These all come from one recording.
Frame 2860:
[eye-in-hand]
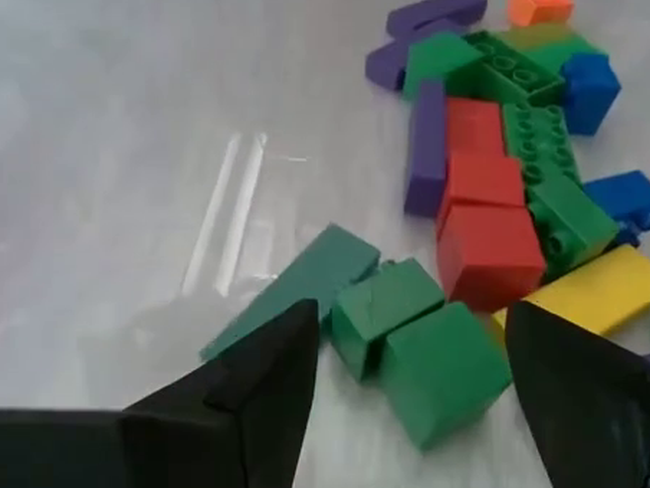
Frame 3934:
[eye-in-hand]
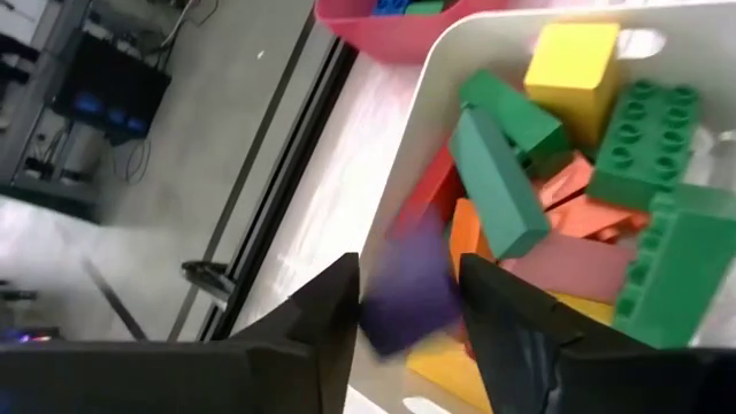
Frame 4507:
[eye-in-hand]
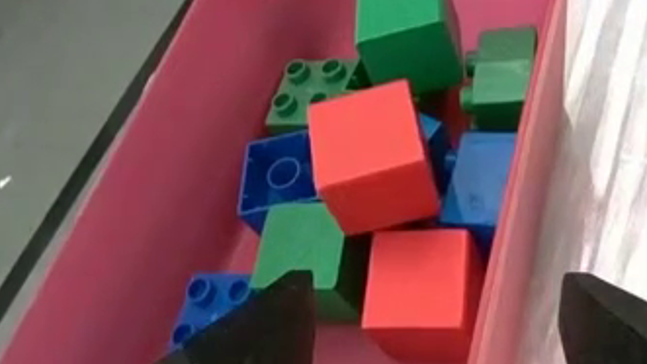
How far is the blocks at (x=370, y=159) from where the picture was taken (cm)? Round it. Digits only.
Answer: 17
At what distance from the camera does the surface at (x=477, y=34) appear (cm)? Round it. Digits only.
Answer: 23
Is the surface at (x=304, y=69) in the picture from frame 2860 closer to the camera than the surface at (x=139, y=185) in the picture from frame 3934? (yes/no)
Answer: yes
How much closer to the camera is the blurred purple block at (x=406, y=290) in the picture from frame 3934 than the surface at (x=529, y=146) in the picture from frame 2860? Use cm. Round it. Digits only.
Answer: 12
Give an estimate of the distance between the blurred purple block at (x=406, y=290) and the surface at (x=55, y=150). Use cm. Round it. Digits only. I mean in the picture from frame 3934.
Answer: 327
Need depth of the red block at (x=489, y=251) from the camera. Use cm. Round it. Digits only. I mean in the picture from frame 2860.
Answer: 16
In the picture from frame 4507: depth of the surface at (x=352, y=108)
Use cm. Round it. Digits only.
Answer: 18
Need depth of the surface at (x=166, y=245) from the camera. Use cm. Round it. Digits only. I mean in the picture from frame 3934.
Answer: 200
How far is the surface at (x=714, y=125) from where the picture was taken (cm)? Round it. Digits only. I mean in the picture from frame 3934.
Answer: 18
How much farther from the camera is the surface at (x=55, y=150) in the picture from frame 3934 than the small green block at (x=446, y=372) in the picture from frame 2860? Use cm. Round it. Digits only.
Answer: 238
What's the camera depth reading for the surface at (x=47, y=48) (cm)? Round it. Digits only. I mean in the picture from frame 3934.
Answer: 208
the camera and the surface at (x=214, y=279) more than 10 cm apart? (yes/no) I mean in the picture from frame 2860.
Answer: yes
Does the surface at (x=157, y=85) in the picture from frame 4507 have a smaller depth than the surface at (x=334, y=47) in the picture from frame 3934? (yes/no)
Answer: yes
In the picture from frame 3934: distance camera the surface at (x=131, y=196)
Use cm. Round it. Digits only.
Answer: 234
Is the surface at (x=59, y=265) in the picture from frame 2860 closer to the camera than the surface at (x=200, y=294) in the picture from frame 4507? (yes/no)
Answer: yes
